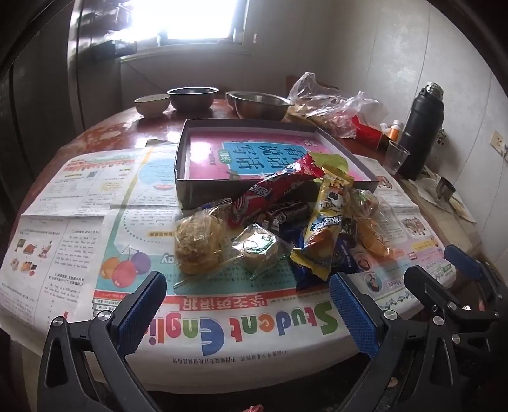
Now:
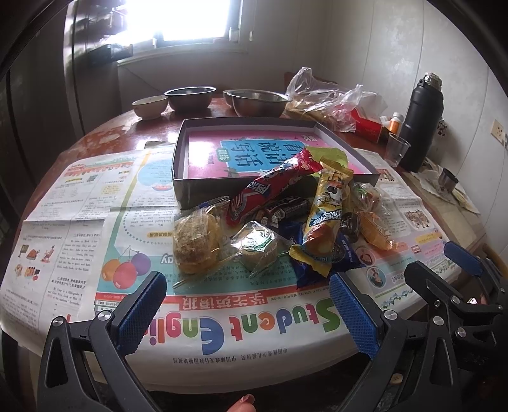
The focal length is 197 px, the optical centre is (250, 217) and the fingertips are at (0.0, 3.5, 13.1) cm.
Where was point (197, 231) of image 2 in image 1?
[199, 232]
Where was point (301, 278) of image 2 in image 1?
[301, 281]
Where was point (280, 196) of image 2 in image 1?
[282, 200]
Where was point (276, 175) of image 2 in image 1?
[279, 179]
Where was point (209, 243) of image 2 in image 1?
[211, 244]
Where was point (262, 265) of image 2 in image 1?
[263, 267]
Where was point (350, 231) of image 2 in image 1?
[349, 236]
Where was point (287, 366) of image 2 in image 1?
[287, 366]
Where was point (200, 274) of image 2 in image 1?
[201, 275]
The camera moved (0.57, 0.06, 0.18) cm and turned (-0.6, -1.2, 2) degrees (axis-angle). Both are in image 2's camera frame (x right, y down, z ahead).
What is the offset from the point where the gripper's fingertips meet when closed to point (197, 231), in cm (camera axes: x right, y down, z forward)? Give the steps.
Same point in image 1: (199, 232)
Lens distortion: small
Corrected for the turn = (199, 232) rotated by (0.6, 1.2, -2) degrees = (204, 232)
Parallax in x = 204 - 197 = 7 px, too small to triangulate
Depth by eye ~ 15.6 cm
Right of the camera = (x - centre x) * depth / focal length = (197 - 250) * 15.6 / 197 = -4.2 cm
Down from the camera = (y - centre y) * depth / focal length = (231 - 217) * 15.6 / 197 = 1.1 cm
From the fingertips = (right, down, depth) - fingertips = (-4.2, 1.1, 15.6) - (0.0, 3.5, 13.1) = (-4.2, -2.4, 2.5) cm
Would closing now pinch that exact spot? no
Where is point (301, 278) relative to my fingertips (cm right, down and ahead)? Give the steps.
Same point in image 1: (301, 281)
Lens distortion: small
Corrected for the turn = (301, 281) rotated by (0.6, 1.2, -2) degrees = (307, 277)
Parallax in x = 307 - 301 = 6 px, too small to triangulate
Depth by eye ~ 16.1 cm
Right of the camera ~ 4.5 cm
Down from the camera ~ 5.3 cm
From the fingertips = (right, down, depth) - fingertips = (4.5, 5.3, 16.1) - (0.0, 3.5, 13.1) = (4.5, 1.8, 3.0) cm
Would closing now pinch that exact spot? no
